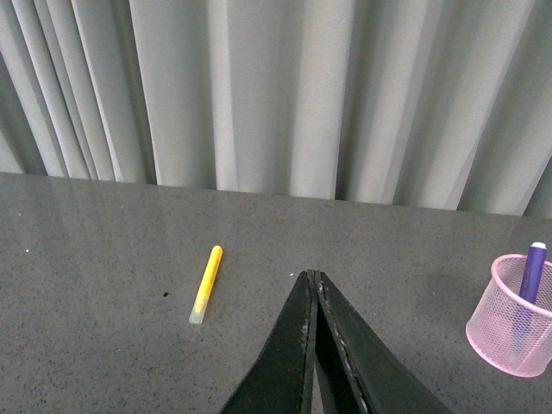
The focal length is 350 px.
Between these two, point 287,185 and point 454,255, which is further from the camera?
point 287,185

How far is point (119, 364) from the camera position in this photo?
13.57 inches

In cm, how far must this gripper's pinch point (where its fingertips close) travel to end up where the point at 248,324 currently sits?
31.6

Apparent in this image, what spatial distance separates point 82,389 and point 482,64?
2.171 ft

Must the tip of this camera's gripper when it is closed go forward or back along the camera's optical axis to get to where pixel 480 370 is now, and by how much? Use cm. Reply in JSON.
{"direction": "forward", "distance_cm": 25.9}

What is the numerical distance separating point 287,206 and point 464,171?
32.2 centimetres

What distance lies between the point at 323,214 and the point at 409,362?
306mm

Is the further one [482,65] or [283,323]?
[482,65]

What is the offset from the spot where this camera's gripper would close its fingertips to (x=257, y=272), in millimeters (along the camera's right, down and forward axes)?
(-34, 61, 374)

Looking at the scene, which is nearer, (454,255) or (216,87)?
(454,255)

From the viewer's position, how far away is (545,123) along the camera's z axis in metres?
0.55

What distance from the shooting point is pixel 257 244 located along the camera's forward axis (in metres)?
0.53

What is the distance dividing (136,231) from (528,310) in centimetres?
51.4

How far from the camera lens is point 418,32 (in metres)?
0.50

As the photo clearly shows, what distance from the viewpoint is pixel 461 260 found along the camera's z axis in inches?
20.64

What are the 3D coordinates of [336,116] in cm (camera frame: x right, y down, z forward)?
(10.2, -16.1, 57.5)

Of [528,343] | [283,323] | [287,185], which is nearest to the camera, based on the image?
[283,323]

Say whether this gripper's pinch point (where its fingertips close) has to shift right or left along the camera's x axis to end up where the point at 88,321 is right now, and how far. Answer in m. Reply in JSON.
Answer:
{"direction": "left", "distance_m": 0.223}

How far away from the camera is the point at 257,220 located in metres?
0.59

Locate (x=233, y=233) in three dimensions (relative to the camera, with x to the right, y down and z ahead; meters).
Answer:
(-0.068, 0.034, 0.554)

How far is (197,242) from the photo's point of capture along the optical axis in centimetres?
52.8

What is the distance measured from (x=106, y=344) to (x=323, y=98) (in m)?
0.46

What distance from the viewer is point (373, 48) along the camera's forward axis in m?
0.55

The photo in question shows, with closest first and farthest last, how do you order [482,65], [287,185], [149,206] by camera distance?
[482,65] < [149,206] < [287,185]

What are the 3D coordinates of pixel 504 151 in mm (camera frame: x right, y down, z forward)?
(407, -108, 609)

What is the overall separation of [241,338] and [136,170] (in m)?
0.46

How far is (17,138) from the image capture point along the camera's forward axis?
2.264 feet
